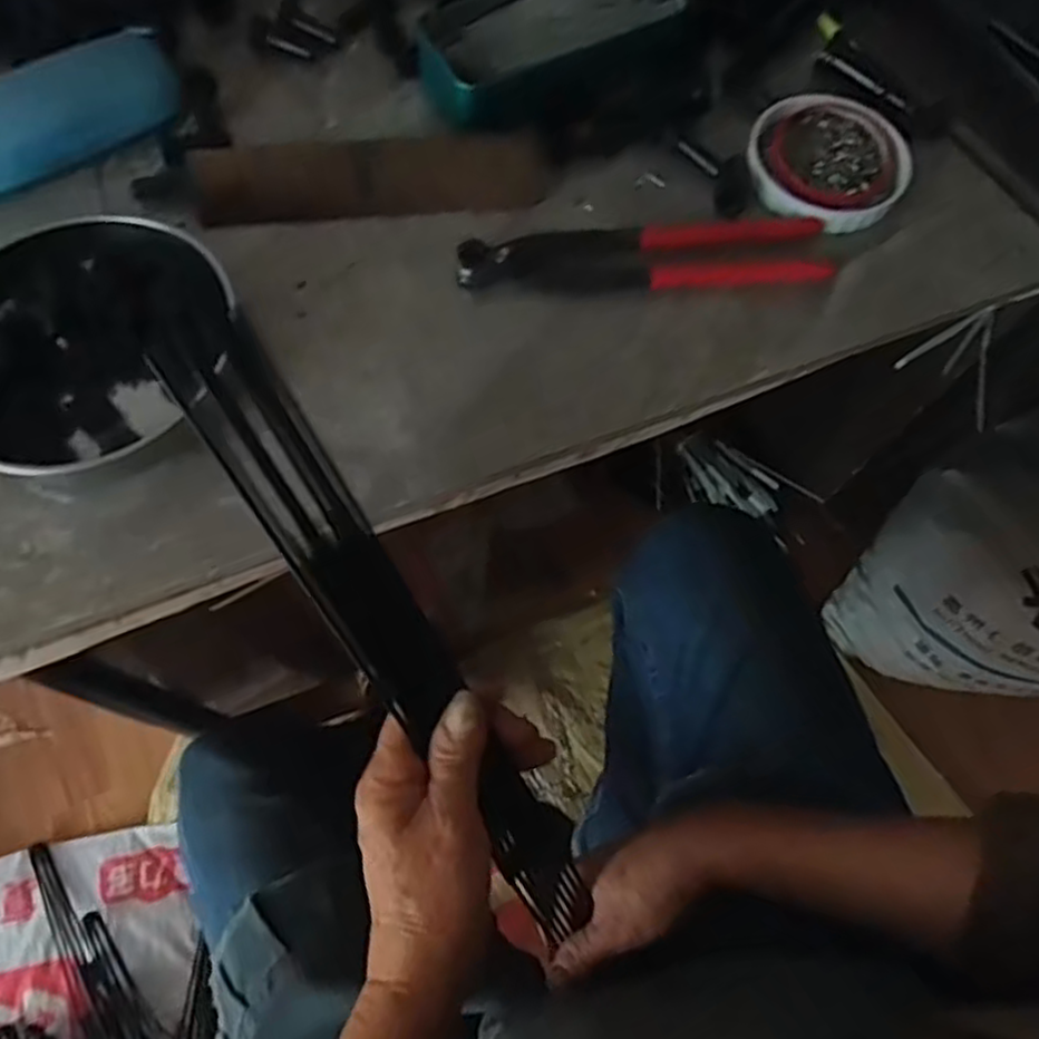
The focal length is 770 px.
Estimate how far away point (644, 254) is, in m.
0.400
